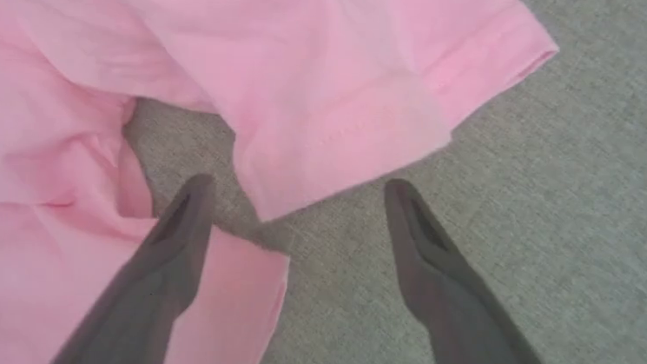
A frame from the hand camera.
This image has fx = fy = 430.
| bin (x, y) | Not in view |
